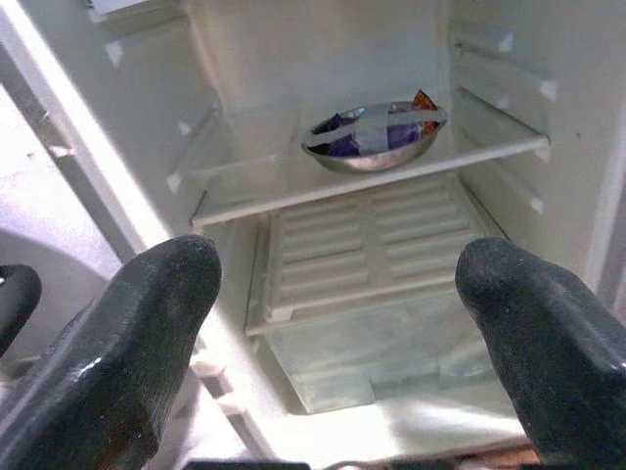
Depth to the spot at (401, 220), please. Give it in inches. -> 23.9 in
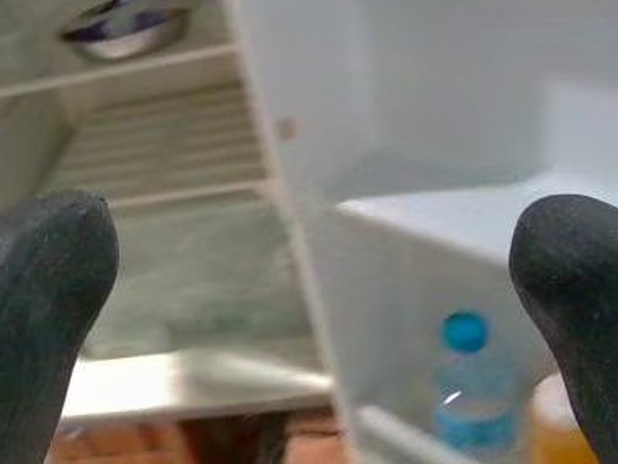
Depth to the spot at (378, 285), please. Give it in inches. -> 20.4 in
